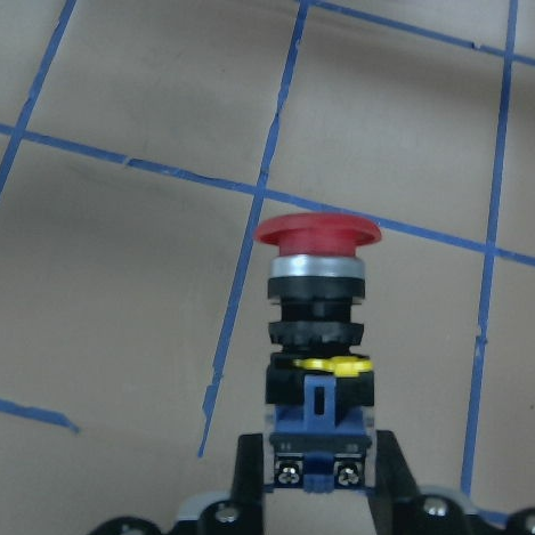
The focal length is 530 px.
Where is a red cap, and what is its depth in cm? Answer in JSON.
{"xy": [322, 234], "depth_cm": 15.4}
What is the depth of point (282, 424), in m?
0.14
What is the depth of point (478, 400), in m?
0.49
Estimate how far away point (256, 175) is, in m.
0.51
